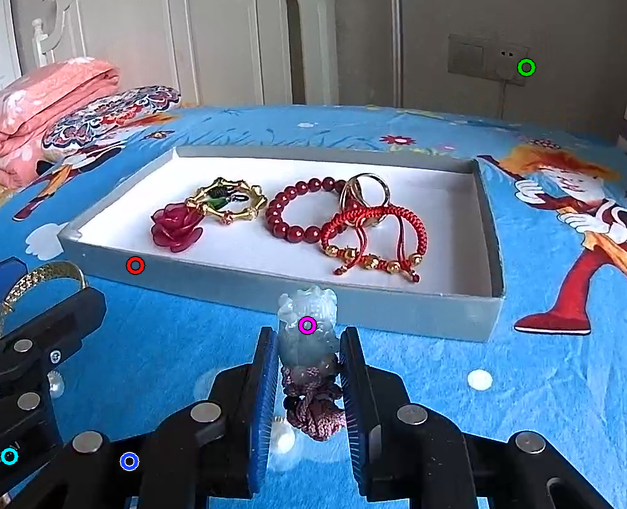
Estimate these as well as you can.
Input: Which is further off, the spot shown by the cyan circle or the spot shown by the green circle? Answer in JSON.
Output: {"result": "spot shown by the green circle"}
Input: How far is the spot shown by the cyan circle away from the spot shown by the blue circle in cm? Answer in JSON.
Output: {"result_cm": 4}
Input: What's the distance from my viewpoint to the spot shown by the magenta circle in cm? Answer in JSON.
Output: {"result_cm": 12}
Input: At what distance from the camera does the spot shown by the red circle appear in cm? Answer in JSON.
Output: {"result_cm": 22}
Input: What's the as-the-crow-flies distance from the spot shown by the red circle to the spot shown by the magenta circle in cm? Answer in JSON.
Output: {"result_cm": 15}
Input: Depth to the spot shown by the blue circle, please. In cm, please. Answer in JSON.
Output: {"result_cm": 6}
